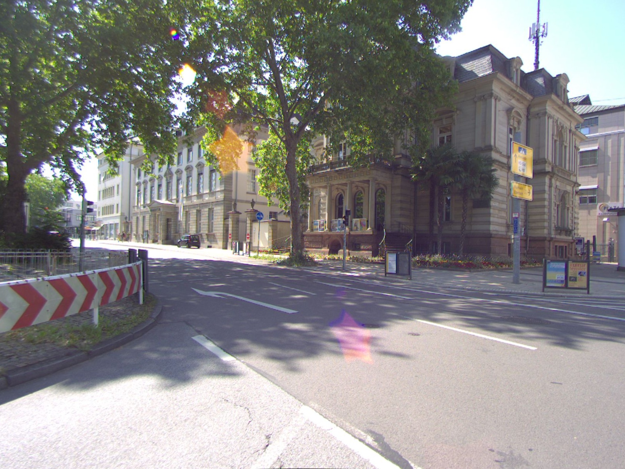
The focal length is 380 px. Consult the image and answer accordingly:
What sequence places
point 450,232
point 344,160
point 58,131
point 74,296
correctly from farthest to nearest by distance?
point 344,160
point 450,232
point 58,131
point 74,296

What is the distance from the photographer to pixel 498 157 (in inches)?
1040

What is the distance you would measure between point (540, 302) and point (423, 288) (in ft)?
11.0

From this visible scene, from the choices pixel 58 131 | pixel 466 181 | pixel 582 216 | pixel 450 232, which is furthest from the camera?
pixel 582 216

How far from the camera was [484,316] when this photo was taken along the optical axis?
7.51 m

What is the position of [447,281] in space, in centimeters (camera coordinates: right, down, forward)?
(512, 174, 1470)

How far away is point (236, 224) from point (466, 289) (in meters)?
32.8

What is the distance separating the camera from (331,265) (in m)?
20.9

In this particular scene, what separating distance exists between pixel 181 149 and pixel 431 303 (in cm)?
4968

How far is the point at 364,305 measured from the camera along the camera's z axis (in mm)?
8593

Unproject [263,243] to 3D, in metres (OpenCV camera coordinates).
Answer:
(-4.81, 0.83, 37.41)

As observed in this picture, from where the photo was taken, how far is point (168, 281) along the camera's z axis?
489 inches

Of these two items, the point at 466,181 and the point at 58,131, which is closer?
the point at 58,131

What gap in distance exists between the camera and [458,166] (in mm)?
23384

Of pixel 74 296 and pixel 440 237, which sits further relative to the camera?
pixel 440 237

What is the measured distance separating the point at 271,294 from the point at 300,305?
165cm

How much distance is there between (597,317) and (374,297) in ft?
14.9

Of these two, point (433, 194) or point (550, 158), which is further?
point (550, 158)

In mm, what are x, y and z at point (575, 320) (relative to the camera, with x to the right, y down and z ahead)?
(4982, 1568, 7375)

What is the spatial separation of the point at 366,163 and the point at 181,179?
3405 centimetres

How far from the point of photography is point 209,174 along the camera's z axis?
46.3 meters

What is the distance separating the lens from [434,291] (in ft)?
37.6

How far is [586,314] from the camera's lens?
8.22m
